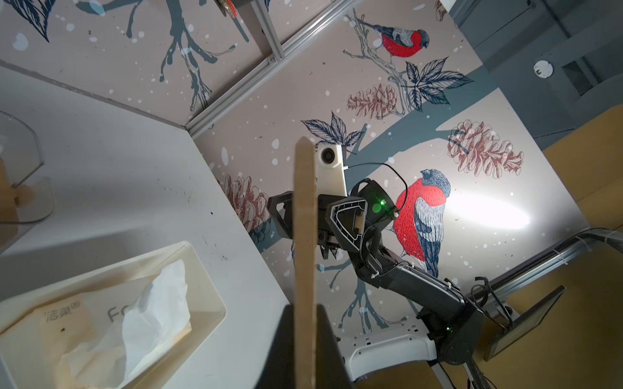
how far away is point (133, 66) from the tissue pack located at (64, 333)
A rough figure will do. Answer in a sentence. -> In the real scene, the tissue pack located at (64, 333) and point (133, 66) are separated by 57 cm, point to point.
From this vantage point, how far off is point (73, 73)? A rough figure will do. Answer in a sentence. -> From the look of it, point (73, 73) is 46 cm from the camera.
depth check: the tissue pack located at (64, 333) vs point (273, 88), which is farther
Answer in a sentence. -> Looking at the tissue pack located at (64, 333) and point (273, 88), the one further back is point (273, 88).
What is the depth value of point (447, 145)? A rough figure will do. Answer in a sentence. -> From the lens, point (447, 145) is about 73 cm away.
